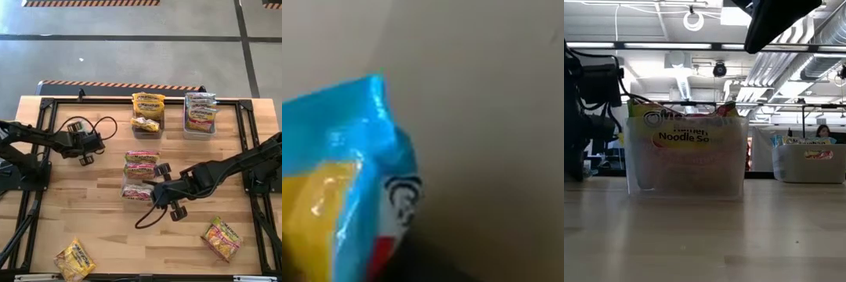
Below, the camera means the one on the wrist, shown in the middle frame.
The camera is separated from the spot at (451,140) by 0.096 m.
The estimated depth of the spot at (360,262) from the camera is 0.076 m.
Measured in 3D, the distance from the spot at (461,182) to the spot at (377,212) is 0.023 m.
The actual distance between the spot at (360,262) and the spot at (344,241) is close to 0.003 m.
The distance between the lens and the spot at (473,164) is 0.095 m.
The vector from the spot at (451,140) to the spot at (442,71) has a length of 0.011 m.
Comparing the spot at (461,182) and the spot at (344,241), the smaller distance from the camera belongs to the spot at (344,241).
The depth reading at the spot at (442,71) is 0.095 m.
